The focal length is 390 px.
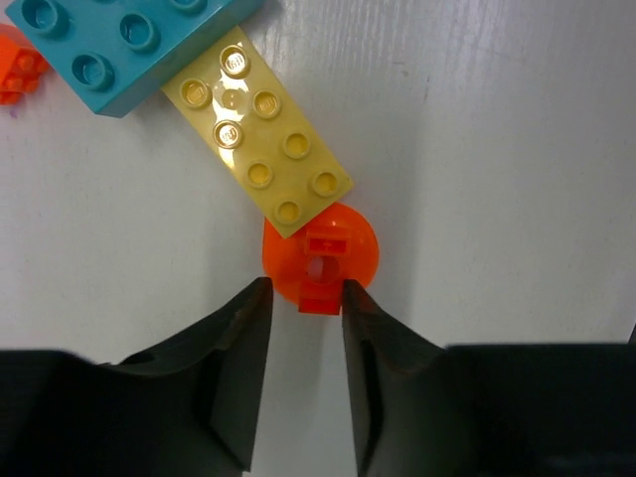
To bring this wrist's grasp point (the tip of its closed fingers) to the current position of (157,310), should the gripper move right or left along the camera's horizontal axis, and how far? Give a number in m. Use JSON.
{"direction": "left", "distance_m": 0.063}

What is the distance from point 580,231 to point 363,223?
0.315ft

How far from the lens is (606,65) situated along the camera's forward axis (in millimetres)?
141

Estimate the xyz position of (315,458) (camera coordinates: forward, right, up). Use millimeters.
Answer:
(195, -3, -109)

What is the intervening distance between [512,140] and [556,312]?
0.083 metres

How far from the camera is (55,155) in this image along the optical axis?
13.9 cm

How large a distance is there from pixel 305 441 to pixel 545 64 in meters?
0.193

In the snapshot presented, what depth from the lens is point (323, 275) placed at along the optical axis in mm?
146

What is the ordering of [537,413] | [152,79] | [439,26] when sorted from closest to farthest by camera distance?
[537,413]
[152,79]
[439,26]

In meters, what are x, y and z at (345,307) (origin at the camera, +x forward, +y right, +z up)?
(0.127, 0.008, -0.021)

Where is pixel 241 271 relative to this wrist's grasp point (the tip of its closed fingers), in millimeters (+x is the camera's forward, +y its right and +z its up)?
(9, -26, 5)

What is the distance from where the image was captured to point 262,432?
18.7 centimetres

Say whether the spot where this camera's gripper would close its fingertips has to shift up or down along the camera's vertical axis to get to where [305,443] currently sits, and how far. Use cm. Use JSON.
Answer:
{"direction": "down", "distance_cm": 8.3}

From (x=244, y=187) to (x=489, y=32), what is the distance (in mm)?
101

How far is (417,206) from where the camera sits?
0.154 m

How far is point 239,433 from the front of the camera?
0.317 feet

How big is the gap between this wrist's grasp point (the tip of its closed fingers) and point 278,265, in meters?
0.013

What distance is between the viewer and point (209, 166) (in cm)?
14.4

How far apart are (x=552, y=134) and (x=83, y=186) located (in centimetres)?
17.9

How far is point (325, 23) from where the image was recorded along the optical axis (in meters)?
0.131

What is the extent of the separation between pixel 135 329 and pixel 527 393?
0.166m

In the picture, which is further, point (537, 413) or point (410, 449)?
point (410, 449)

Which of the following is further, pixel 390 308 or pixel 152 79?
pixel 390 308

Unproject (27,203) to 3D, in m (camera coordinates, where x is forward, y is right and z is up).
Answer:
(0.144, -0.110, 0.015)

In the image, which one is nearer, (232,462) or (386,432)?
(386,432)

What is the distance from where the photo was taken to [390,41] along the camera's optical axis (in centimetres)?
13.4

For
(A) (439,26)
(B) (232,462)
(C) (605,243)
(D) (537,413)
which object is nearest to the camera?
(D) (537,413)
